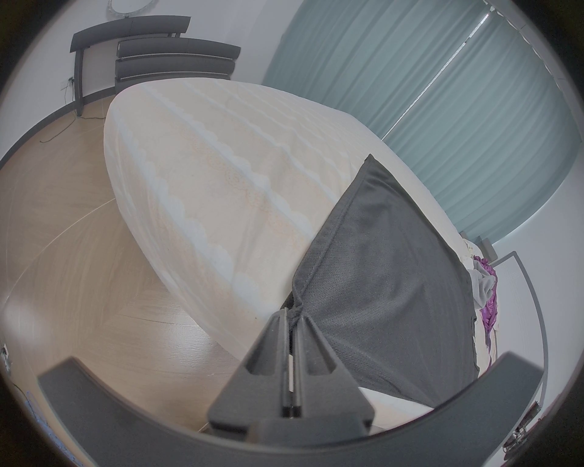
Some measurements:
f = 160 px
The estimated depth of the spot at pixel <232, 152> from the camera is 0.15 metres.
From where the picture was taken, the spot at pixel <353, 274> is about 0.14 metres away.
The distance from the camera to the spot at pixel <349, 157> comes out to 0.31 metres.
Looking through the camera, the spot at pixel <212, 177> is about 0.13 metres away.
The distance from the camera to the spot at pixel <186, 210> is 0.11 metres.
The estimated depth of the spot at pixel <243, 253> from the camera is 0.11 metres.
In this image, the depth of the spot at pixel <206, 224> is roughly 0.11 metres.
